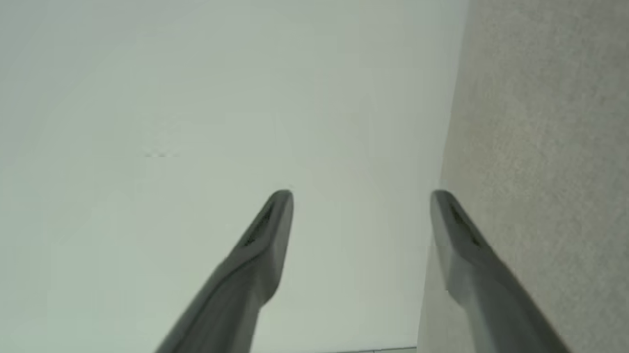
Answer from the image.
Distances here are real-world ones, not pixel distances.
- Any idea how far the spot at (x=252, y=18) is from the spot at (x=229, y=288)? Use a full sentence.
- The spot at (x=229, y=288) lies at a distance from the spot at (x=252, y=18) of about 517 mm.
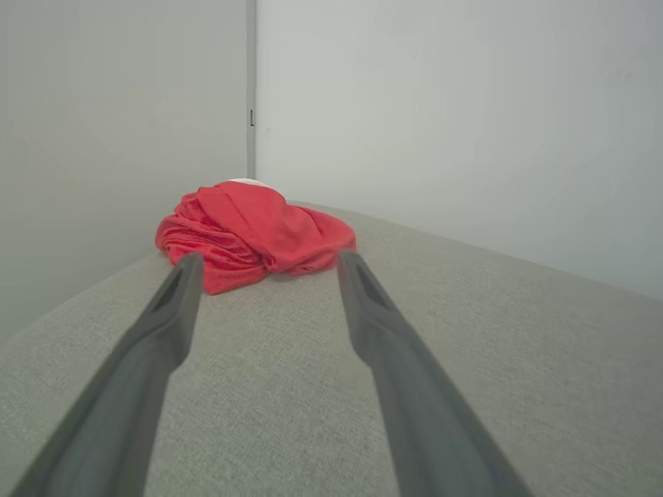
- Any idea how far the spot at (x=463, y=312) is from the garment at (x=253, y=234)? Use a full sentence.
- The garment at (x=253, y=234) lies at a distance from the spot at (x=463, y=312) of about 227 mm.
